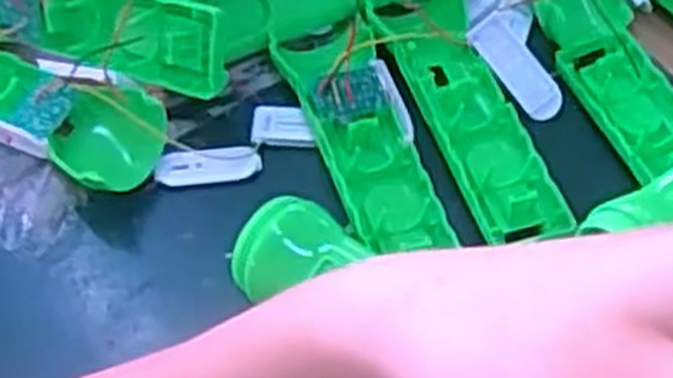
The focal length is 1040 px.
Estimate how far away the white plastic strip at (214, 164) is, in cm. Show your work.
Endpoints: (154, 171), (262, 165)
Real size ≈ 5.2 cm
Size in pixels = √((262 - 154)² + (171 - 165)²) = 108 px
Depth = focal length × real size / size in pixels = 1040 × 5.2 / 108 = 50.1 cm
